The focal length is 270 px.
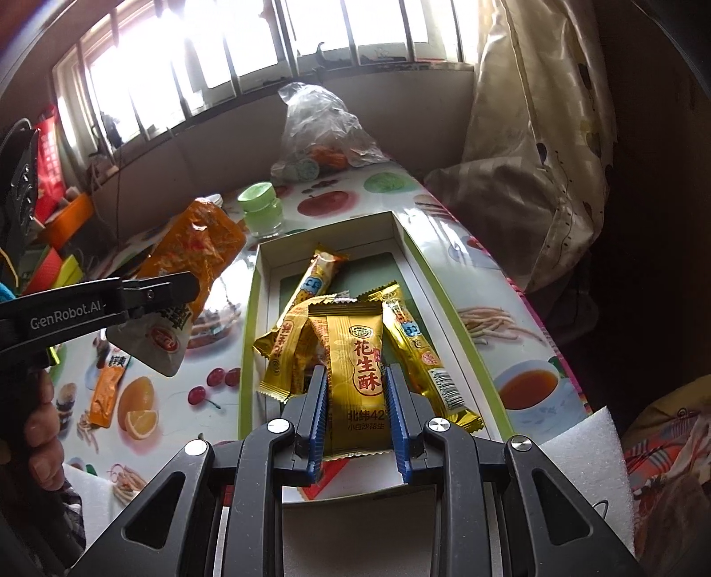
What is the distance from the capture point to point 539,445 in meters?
0.120

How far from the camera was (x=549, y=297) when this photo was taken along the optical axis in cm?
50.7

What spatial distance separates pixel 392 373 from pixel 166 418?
213 mm

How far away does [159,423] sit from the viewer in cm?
18.3

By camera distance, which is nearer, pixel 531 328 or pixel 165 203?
pixel 531 328

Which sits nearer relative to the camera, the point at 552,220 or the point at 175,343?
the point at 175,343

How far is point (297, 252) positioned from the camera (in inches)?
11.34

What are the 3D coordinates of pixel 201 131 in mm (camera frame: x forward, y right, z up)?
(488, -367, 411)

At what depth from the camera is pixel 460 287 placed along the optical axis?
0.229 metres

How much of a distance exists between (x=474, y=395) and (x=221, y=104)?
72.2cm

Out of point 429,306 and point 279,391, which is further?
point 429,306

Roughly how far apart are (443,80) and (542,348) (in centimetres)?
66.5

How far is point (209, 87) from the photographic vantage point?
0.440m

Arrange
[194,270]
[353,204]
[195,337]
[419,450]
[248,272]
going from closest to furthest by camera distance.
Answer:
[419,450] → [194,270] → [195,337] → [248,272] → [353,204]

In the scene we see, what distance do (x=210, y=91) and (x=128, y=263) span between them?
1.472ft

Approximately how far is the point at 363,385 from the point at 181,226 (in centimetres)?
15.3

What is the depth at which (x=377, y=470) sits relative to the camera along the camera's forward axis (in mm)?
141

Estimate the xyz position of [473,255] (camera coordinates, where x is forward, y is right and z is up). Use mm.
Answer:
(256, 120, 47)

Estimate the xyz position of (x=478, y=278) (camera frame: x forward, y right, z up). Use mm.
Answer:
(232, 114, 21)

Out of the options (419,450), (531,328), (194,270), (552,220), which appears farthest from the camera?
(552,220)

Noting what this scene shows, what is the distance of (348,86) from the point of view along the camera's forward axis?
48.3cm

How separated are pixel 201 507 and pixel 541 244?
604mm

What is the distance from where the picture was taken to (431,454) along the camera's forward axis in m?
0.069
